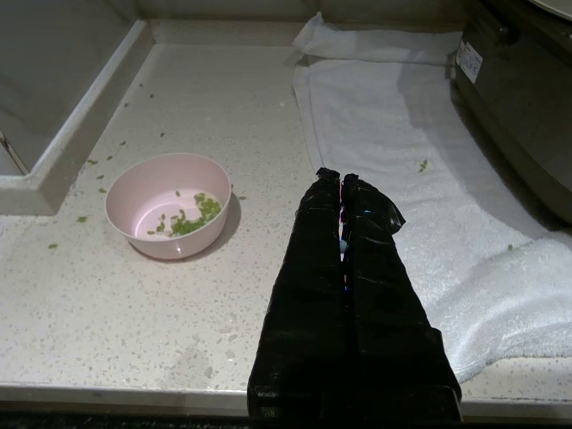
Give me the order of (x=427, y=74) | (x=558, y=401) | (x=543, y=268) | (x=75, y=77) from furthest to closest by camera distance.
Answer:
1. (x=427, y=74)
2. (x=75, y=77)
3. (x=543, y=268)
4. (x=558, y=401)

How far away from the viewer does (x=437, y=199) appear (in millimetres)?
425

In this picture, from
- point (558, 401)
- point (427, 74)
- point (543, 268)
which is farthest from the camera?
point (427, 74)

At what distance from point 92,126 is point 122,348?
300 mm

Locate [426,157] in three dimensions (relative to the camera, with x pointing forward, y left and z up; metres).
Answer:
(0.474, -0.174, 0.069)

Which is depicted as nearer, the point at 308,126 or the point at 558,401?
the point at 558,401

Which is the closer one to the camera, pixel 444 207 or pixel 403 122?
pixel 444 207

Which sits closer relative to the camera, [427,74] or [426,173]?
[426,173]

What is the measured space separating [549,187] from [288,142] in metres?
0.295

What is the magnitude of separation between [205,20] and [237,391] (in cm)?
61.8

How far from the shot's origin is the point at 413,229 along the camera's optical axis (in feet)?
1.304

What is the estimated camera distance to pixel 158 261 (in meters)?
0.383

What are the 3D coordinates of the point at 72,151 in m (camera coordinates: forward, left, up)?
(0.456, 0.243, 0.072)

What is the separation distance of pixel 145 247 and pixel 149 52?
17.50 inches

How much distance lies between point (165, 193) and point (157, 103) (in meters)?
0.198

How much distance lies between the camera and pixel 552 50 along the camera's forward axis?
13.04 inches

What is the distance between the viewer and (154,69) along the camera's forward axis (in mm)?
633

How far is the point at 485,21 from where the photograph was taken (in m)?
0.406

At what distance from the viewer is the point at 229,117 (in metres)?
0.544

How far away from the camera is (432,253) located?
37.6 centimetres

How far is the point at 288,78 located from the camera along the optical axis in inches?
24.03

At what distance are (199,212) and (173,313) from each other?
4.52 inches

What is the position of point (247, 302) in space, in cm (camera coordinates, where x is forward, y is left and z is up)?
(35.1, 3.4, -8.0)
